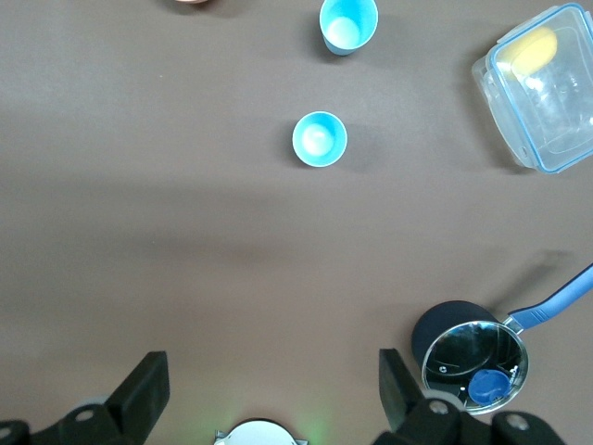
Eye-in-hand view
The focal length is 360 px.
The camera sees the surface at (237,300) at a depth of 0.652 m.
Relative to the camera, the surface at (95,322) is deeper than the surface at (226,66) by 0.108 m.
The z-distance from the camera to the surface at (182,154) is 0.595 m.
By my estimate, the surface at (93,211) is 0.621 m from the camera.
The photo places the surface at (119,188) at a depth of 0.611 m.
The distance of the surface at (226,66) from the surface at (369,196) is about 0.310 m.
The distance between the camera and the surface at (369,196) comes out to 0.603 m.
